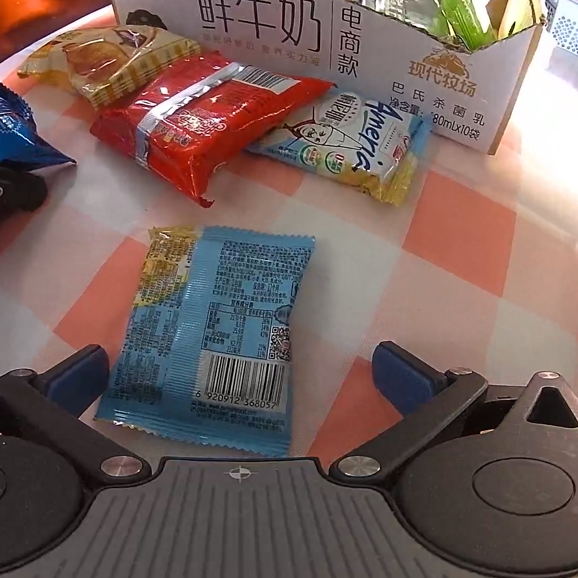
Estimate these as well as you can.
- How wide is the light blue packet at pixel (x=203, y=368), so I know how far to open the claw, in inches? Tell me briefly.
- The light blue packet at pixel (x=203, y=368) measures 2.3in across.
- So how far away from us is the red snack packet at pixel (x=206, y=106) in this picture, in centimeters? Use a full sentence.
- The red snack packet at pixel (x=206, y=106) lies at roughly 17.9cm from the camera.
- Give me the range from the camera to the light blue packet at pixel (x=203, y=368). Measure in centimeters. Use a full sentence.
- The range from the camera to the light blue packet at pixel (x=203, y=368) is 13.5cm.
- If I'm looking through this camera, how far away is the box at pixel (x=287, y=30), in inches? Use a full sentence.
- The box at pixel (x=287, y=30) has a depth from the camera of 8.1in.
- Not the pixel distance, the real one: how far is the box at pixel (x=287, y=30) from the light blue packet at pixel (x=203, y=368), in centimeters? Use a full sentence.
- The Euclidean distance from the box at pixel (x=287, y=30) to the light blue packet at pixel (x=203, y=368) measures 18.5cm.
